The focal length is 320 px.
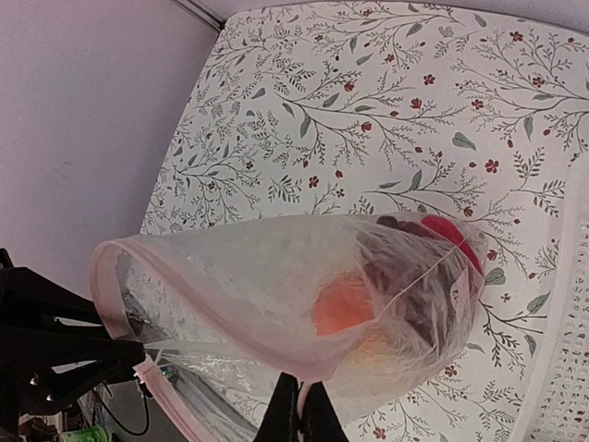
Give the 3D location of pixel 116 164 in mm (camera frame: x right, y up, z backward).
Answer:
(-396, 126, -617)

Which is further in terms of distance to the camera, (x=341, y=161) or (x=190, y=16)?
(x=190, y=16)

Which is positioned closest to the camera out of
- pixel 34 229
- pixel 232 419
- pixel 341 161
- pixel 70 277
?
pixel 341 161

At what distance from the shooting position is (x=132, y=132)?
24.46 inches

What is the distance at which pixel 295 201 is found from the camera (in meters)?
0.446

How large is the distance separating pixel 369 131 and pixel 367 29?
183mm

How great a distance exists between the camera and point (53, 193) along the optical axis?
0.518 metres

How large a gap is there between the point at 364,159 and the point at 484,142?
0.506 ft

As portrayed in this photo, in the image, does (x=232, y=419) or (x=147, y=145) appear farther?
(x=147, y=145)

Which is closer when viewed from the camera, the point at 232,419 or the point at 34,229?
the point at 232,419

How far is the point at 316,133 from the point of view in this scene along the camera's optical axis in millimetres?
444

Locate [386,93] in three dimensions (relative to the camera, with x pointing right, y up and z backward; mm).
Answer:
(124, 172, -392)

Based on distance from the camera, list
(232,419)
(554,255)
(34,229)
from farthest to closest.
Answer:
(34,229) > (232,419) > (554,255)

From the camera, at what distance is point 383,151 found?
38.4cm

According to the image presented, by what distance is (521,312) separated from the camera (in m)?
0.267

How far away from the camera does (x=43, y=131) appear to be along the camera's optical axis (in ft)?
1.523

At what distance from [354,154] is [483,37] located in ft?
0.820

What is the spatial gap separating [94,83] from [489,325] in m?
0.770

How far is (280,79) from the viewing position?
0.500m

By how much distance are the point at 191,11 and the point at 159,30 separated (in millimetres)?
98

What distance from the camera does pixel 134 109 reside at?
23.85 inches

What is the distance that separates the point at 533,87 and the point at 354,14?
304 mm

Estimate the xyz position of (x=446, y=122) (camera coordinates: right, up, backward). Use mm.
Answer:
(185, 120, -343)
